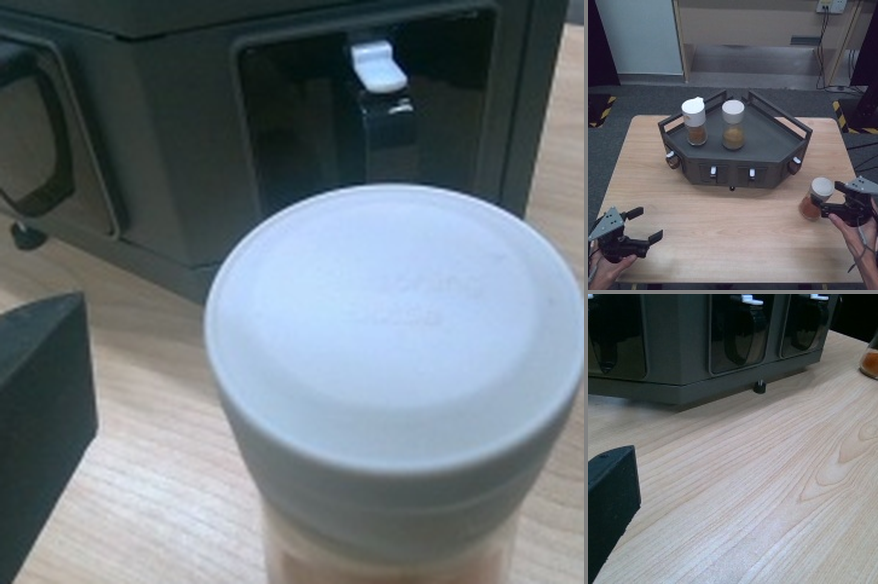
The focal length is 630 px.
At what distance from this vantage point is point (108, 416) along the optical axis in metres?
0.272

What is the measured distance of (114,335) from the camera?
304 mm

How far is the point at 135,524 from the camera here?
238mm

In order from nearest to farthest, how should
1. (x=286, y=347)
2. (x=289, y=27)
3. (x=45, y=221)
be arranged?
1. (x=286, y=347)
2. (x=289, y=27)
3. (x=45, y=221)

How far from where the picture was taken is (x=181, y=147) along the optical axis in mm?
230

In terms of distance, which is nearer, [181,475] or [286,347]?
[286,347]

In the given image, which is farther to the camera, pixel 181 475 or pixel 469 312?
pixel 181 475

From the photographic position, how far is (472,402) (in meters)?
0.093

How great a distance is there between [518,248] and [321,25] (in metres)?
0.127

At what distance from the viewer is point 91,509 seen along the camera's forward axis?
0.801 ft

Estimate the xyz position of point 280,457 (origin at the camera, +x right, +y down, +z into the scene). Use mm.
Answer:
(-2, 25, 95)

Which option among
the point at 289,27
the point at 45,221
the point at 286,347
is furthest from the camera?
the point at 45,221

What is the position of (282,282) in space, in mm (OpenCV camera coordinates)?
(-1, -2, 113)

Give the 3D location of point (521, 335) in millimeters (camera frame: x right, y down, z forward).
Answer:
(36, 7, 99)

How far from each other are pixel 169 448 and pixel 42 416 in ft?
0.601

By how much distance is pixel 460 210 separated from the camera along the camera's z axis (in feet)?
0.399

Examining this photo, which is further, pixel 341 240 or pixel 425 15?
pixel 425 15

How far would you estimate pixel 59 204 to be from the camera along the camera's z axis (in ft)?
0.948

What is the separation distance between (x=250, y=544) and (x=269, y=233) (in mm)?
147

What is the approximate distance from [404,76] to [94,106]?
0.114 meters

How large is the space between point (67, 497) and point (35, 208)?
0.401 ft

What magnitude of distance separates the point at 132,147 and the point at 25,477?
17.8 centimetres

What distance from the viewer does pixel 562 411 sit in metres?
0.092
